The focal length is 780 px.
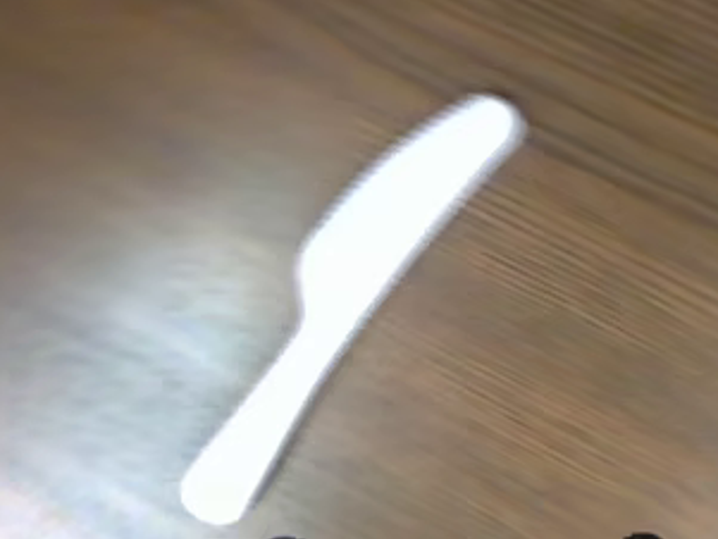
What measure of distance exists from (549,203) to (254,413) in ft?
0.39

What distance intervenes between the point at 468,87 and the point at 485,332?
0.207 ft

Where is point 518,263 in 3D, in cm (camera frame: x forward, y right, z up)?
(19.1, 4.0, 0.1)

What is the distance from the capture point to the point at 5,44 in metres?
0.24

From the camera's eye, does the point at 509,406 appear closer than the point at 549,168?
No

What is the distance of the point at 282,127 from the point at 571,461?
0.12 meters

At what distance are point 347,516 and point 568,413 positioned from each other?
8.6 centimetres

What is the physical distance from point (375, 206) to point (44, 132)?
0.361 ft

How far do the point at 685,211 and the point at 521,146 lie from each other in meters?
0.04

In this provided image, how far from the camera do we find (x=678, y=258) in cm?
17.2

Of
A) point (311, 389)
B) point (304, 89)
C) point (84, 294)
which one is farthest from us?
point (84, 294)

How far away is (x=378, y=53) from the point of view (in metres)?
0.19

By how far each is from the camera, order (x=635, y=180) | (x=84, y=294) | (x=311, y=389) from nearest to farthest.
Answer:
(x=635, y=180)
(x=311, y=389)
(x=84, y=294)

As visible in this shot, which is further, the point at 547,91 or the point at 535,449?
the point at 535,449

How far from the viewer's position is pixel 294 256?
0.728ft

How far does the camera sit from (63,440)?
298 millimetres

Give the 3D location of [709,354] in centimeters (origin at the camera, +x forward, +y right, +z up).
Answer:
(17.5, 8.4, -2.0)

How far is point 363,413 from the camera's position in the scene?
0.23 meters

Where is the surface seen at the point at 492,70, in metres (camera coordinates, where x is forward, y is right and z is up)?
(0.178, 0.031, 0.046)

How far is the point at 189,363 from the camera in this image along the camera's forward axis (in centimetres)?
25.5

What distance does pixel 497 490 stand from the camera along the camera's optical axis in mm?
217

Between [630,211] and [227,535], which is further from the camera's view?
[227,535]

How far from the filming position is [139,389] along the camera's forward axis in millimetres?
270
